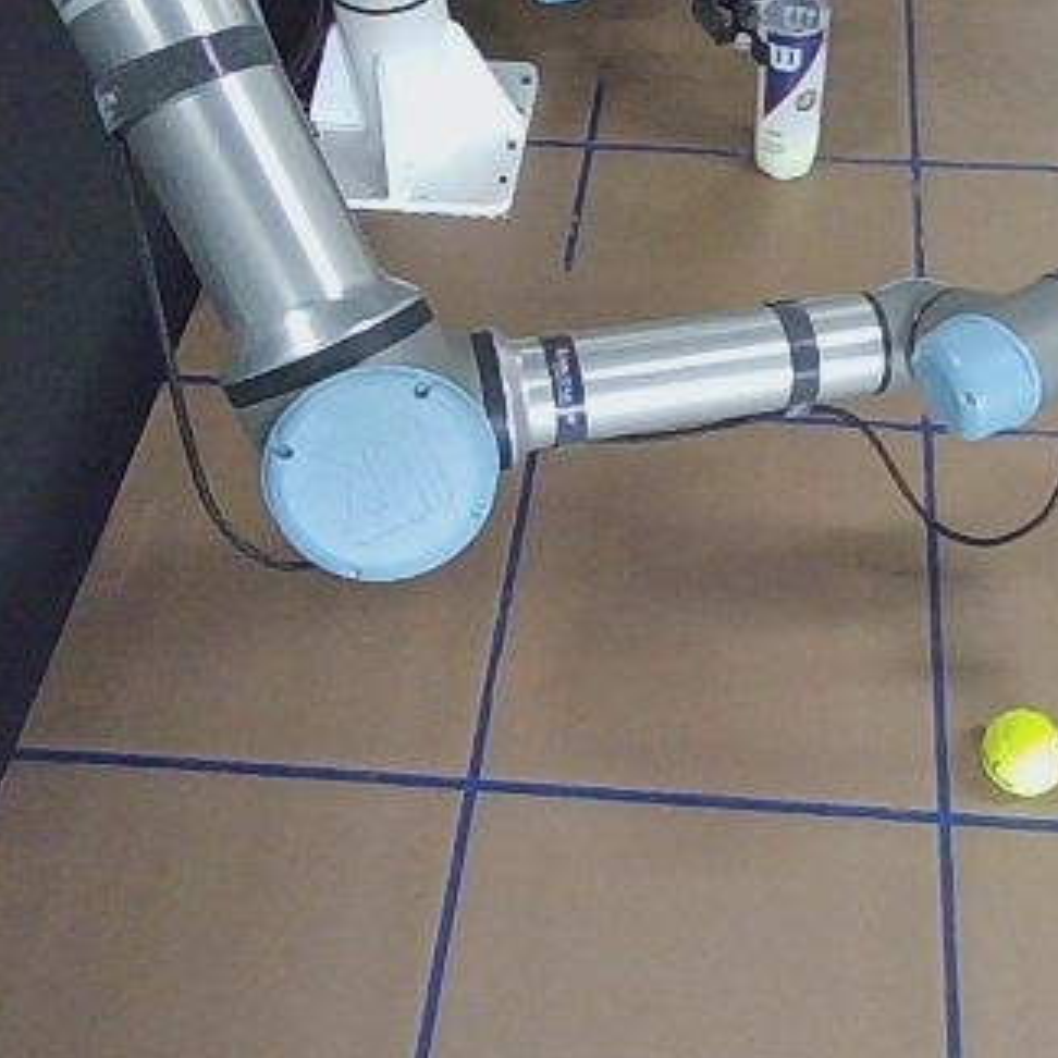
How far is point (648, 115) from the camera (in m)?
1.509
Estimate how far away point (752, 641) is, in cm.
109.4
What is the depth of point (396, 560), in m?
0.625
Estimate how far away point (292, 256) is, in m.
0.601
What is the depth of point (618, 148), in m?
1.477
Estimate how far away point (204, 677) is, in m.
1.078
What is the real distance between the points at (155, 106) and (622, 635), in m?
0.651
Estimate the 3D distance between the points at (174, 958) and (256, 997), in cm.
7.4
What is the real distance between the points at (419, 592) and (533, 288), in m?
0.393
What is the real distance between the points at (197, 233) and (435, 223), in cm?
81.7
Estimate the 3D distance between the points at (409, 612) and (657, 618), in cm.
23.0
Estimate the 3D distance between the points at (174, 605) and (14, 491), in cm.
21.1
